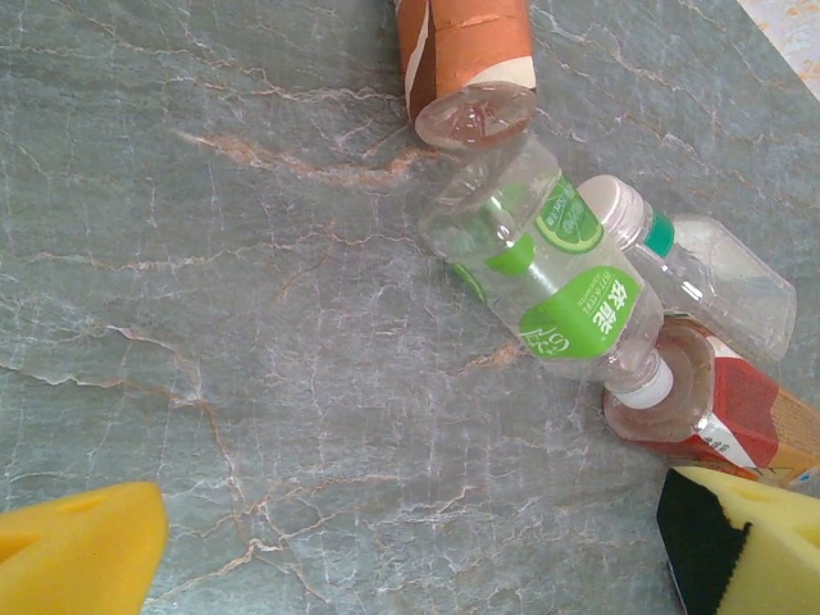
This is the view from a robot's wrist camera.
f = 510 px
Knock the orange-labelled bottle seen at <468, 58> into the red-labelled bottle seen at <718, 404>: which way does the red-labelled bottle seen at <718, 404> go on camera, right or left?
right

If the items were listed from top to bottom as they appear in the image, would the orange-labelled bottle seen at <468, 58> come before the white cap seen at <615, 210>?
yes

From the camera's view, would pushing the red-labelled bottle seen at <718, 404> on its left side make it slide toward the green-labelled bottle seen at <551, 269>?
no

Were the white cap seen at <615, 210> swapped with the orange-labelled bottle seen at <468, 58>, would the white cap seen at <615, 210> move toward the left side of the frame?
yes

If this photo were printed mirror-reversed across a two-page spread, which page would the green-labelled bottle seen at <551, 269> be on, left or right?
left

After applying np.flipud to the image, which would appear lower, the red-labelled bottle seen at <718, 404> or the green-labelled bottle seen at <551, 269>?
the green-labelled bottle

